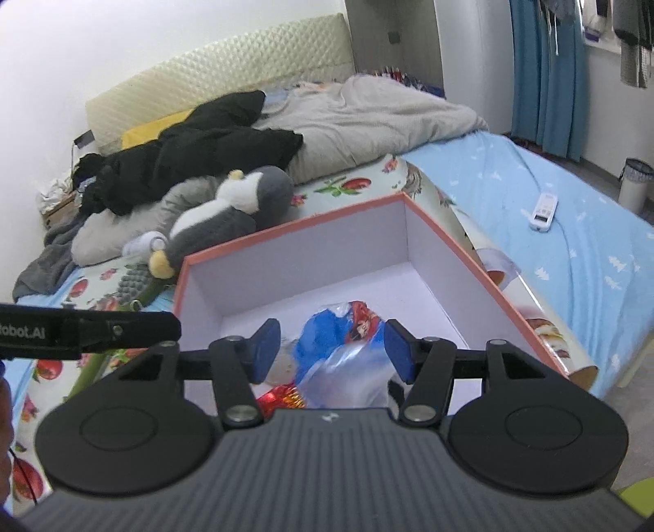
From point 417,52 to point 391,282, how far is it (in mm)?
1944

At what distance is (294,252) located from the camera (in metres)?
0.403

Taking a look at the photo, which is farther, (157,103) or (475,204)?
(157,103)

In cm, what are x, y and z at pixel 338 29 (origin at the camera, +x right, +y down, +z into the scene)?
(3.9, -147.3, 160.6)

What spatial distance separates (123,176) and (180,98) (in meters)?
1.240

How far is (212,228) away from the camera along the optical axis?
1.555ft

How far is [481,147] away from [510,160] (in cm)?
10.9

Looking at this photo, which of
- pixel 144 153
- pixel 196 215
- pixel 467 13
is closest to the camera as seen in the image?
pixel 196 215

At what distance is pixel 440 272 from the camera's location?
34.6cm

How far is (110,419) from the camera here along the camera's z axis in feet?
0.143

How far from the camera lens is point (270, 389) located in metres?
0.300

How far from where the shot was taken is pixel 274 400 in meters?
0.284

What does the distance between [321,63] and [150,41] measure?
1.164m

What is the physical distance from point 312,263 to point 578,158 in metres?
2.289

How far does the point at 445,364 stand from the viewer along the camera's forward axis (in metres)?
0.077

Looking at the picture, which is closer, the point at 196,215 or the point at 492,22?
the point at 196,215

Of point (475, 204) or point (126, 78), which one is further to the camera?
point (126, 78)

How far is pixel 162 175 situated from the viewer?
676 millimetres

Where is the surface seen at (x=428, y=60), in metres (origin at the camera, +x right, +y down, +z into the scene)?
(0.625, -1.257, 1.628)

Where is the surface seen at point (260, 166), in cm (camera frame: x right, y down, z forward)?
(-15.5, -18.8, 62.8)

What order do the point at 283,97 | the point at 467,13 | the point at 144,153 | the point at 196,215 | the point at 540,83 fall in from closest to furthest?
the point at 196,215 < the point at 144,153 < the point at 283,97 < the point at 467,13 < the point at 540,83

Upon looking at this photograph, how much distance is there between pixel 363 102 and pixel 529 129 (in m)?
1.695

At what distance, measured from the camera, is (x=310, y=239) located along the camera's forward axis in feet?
1.305
